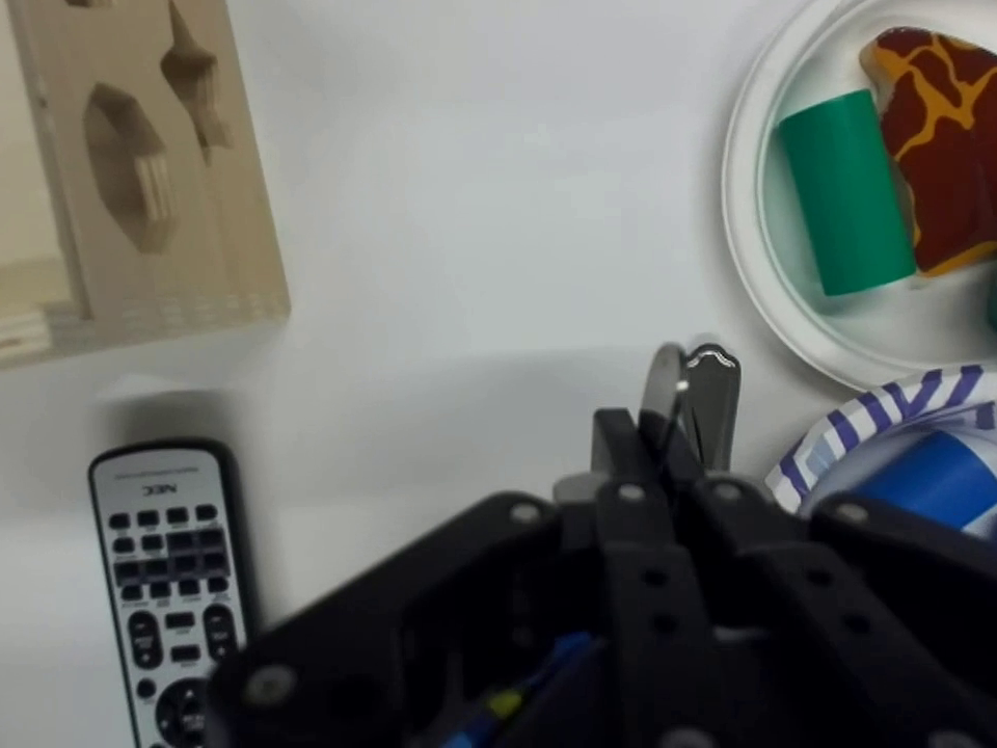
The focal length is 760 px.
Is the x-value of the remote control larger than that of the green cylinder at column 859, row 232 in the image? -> no
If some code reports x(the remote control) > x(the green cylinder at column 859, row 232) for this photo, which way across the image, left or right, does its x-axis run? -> left
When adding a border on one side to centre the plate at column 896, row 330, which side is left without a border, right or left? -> left
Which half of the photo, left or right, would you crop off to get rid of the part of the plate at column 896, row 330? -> right
